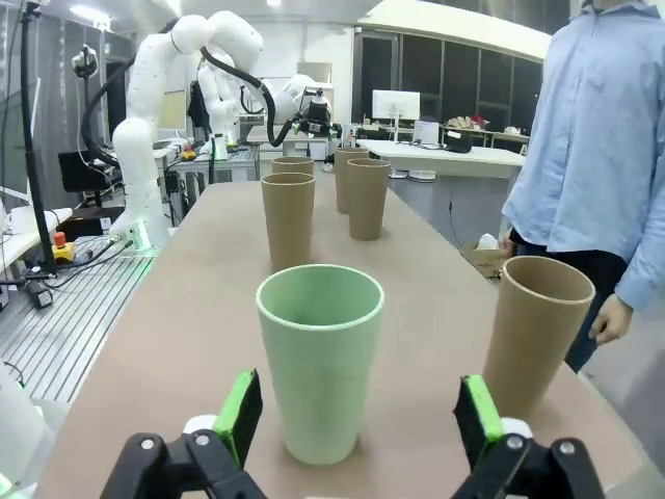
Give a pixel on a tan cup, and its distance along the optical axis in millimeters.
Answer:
(540, 337), 263 millimeters

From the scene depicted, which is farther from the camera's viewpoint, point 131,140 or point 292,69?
point 292,69

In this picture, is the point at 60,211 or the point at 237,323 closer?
the point at 237,323

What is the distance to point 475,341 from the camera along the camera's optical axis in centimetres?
45.9

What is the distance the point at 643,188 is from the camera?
504 millimetres

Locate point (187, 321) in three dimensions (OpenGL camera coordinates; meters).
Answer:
(-0.203, -0.083, -0.490)

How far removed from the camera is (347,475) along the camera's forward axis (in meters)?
0.285

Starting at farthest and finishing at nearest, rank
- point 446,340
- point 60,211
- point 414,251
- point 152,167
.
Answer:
point 60,211 → point 152,167 → point 414,251 → point 446,340

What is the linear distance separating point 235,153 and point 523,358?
2834 millimetres

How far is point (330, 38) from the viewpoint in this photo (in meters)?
5.319

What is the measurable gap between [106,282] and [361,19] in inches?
230.96

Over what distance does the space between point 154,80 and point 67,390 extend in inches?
31.83

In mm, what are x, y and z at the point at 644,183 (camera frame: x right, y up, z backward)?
(574, 145, -501)

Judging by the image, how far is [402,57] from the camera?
5.579 meters

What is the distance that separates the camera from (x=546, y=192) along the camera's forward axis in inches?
26.28

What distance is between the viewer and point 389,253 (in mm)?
716

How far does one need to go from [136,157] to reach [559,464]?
1.073 metres

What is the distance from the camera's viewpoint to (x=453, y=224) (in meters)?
4.001

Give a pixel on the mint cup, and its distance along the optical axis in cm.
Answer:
(320,364), 23.1 cm
